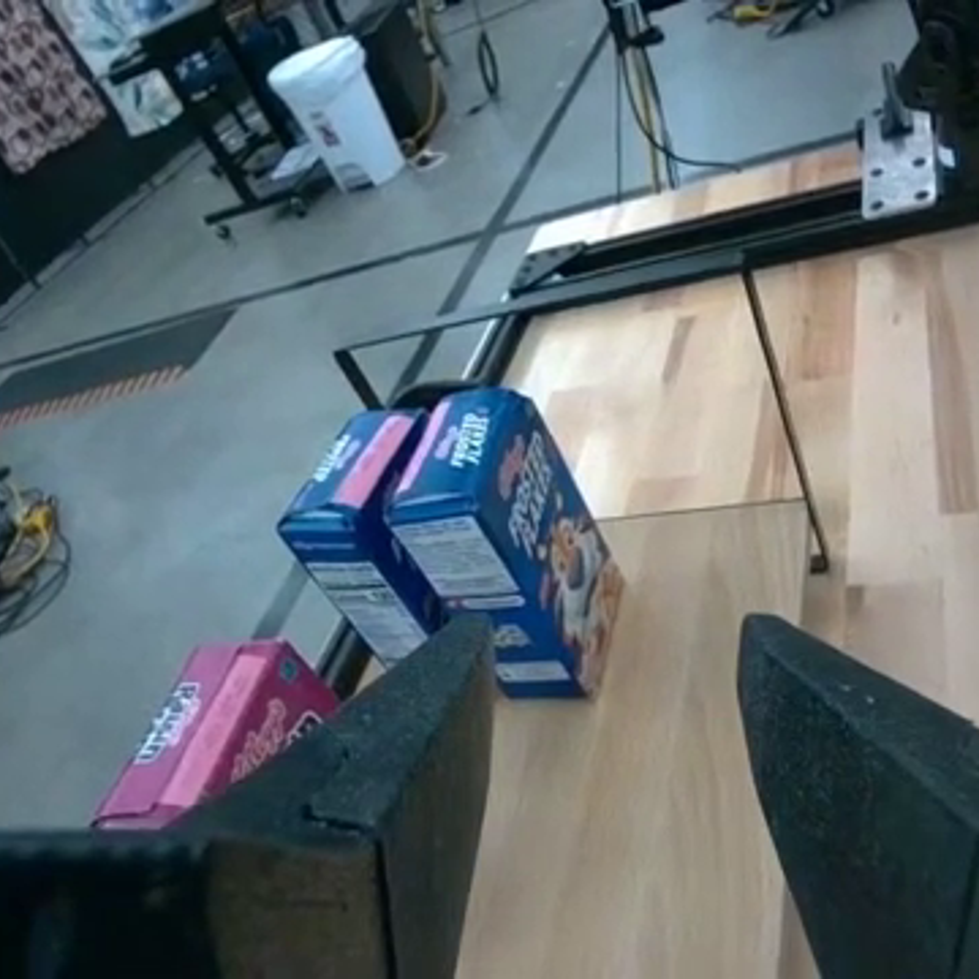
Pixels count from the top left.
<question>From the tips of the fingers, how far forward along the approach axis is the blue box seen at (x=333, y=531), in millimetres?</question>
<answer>roughly 221 millimetres</answer>
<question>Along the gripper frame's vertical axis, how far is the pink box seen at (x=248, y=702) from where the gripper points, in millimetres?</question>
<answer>105 millimetres down</answer>
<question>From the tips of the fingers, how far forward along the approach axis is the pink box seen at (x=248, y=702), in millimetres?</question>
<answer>roughly 149 millimetres</answer>
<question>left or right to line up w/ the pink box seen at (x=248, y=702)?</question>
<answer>left</answer>
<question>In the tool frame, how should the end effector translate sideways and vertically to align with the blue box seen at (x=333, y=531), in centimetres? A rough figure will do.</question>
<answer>9 centimetres left / 7 centimetres down</answer>
